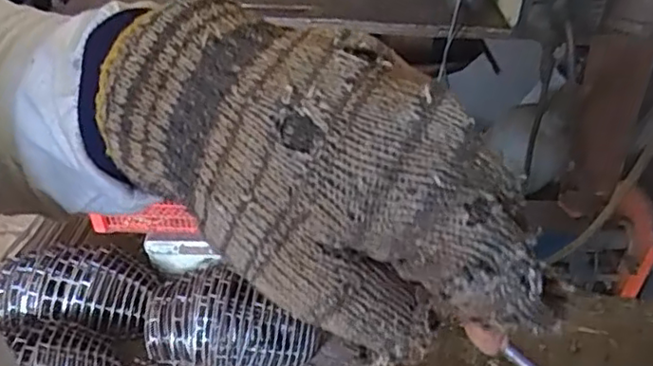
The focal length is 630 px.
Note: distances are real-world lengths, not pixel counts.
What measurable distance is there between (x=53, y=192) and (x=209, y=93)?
0.121 m

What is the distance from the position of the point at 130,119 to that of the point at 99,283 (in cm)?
142.4

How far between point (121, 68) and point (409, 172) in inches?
3.99

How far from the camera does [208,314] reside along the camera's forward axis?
55.57 inches

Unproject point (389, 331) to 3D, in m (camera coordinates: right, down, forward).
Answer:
(0.021, 0.050, 0.209)

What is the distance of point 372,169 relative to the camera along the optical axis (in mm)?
184

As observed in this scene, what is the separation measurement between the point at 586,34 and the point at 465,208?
40.89 inches

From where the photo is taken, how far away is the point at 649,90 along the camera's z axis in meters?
1.210

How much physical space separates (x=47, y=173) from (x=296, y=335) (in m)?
1.205

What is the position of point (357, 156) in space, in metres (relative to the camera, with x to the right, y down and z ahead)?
(0.009, -0.008, 0.186)

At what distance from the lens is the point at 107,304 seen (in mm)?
1497

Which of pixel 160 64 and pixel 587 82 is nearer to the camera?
pixel 160 64

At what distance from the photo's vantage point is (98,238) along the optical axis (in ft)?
5.301

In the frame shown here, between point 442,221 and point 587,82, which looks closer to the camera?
point 442,221

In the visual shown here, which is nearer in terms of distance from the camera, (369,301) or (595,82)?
(369,301)

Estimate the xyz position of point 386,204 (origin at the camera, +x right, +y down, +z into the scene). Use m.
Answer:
(0.018, 0.006, 0.185)

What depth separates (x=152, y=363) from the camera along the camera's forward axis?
4.718 ft

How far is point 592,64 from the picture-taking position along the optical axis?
116.7cm

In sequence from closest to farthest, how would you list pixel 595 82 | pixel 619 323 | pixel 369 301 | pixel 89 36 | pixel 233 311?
pixel 369 301 < pixel 89 36 < pixel 619 323 < pixel 595 82 < pixel 233 311

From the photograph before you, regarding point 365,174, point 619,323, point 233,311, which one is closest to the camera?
point 365,174

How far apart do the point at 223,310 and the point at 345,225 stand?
1.271 m

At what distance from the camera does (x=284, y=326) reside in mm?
1413

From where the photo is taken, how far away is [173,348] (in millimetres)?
1444
